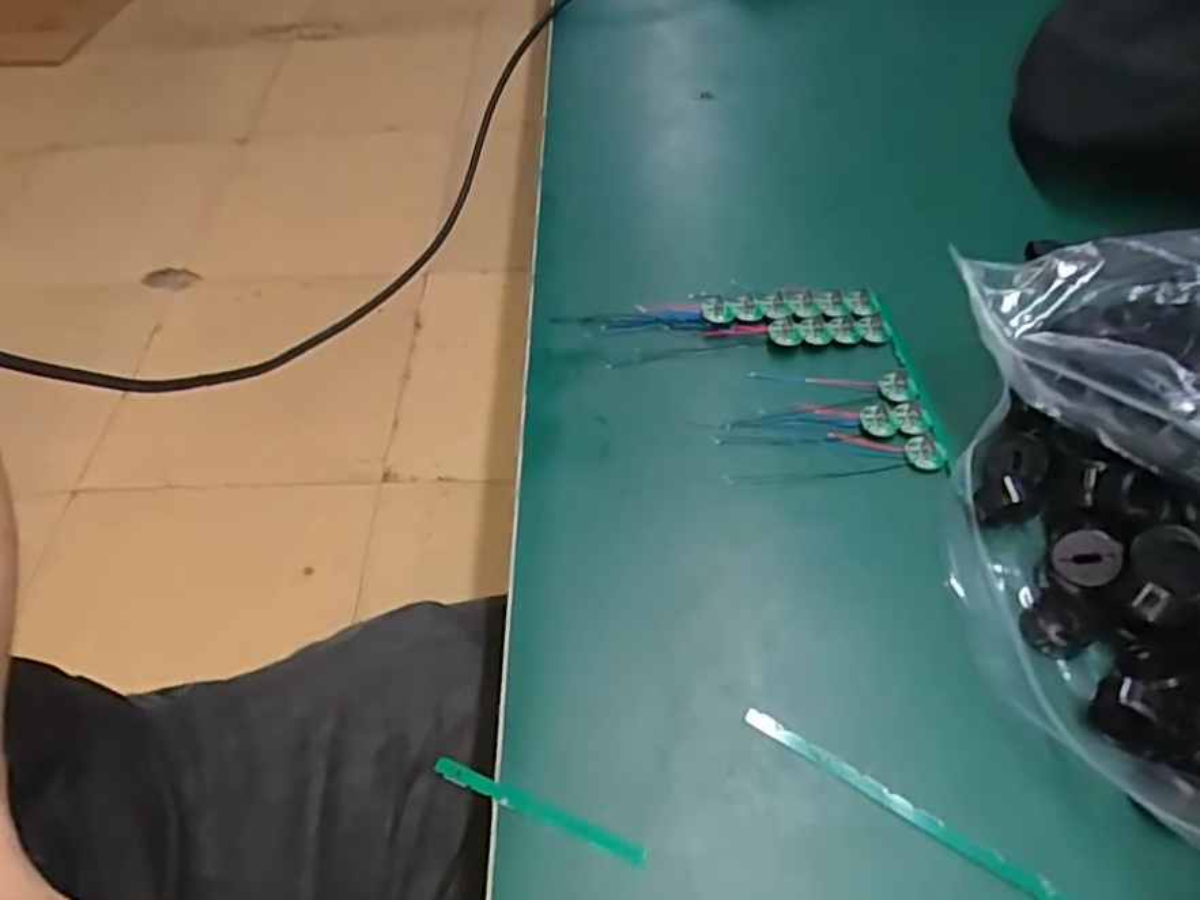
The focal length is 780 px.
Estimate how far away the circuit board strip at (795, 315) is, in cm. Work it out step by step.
Edge pixels: (701, 319), (884, 319)
Real size ≈ 8.5 cm
Size in pixels = 884 - 701 = 183 px
Distance from the camera = focal length * real size / size in pixels = 780 * 8.5 / 183 = 36.2 cm
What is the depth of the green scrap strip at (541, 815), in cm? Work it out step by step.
Edge pixels: (434, 763), (644, 856)
Real size ≈ 7.2 cm
Size in pixels = sqrt((644 - 434)^2 + (856 - 763)^2) = 230 px
Distance from the camera = focal length * real size / size in pixels = 780 * 7.2 / 230 = 24.4 cm
